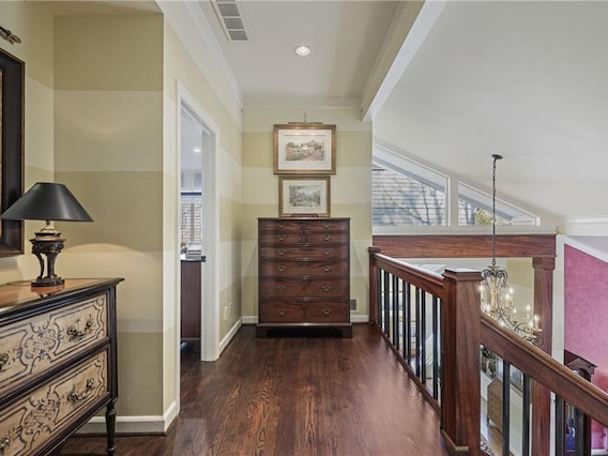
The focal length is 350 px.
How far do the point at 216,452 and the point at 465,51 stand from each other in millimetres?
3207

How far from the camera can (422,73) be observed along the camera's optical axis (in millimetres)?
3295

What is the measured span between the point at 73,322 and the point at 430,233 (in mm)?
4733

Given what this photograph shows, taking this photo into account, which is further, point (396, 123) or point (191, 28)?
point (396, 123)

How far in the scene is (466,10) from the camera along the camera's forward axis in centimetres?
231

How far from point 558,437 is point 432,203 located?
14.3 feet

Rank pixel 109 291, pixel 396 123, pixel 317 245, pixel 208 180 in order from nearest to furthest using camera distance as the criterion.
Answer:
pixel 109 291 < pixel 208 180 < pixel 317 245 < pixel 396 123

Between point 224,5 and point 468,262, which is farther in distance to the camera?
point 468,262

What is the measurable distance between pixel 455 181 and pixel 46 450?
18.1 ft

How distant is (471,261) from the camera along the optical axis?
621cm

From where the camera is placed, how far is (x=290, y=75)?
359cm

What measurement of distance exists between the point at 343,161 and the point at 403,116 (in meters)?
1.00

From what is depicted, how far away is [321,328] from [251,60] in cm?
272

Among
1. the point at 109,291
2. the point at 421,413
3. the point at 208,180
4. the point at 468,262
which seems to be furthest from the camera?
the point at 468,262

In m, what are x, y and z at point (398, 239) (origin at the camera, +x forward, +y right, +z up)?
(5.19, 1.41, -0.17)

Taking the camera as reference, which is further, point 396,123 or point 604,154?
point 396,123

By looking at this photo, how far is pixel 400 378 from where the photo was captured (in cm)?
264

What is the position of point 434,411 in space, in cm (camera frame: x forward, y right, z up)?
(215, 80, -113)

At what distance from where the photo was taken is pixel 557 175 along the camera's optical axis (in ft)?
13.9

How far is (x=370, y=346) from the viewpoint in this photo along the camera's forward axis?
3.38 m

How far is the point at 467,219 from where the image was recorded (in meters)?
5.45

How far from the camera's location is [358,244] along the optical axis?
167 inches

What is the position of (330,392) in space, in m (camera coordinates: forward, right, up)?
(2.43, 0.18, -1.14)
